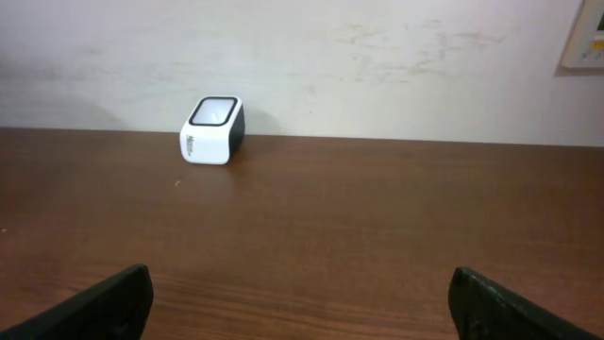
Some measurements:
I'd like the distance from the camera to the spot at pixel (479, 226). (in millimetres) The spot at pixel (479, 226) is at a depth of 379 millimeters.
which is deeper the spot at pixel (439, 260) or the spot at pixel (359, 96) As for the spot at pixel (439, 260) and the spot at pixel (359, 96), the farther away is the spot at pixel (359, 96).
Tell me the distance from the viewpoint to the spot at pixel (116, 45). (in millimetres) The spot at pixel (116, 45) has a depth from the camera of 616 millimeters.
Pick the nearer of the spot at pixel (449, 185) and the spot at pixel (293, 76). Out of the spot at pixel (449, 185) and the spot at pixel (293, 76), closest to the camera is the spot at pixel (449, 185).
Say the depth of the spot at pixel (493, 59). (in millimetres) The depth of the spot at pixel (493, 59) is 513 millimeters.
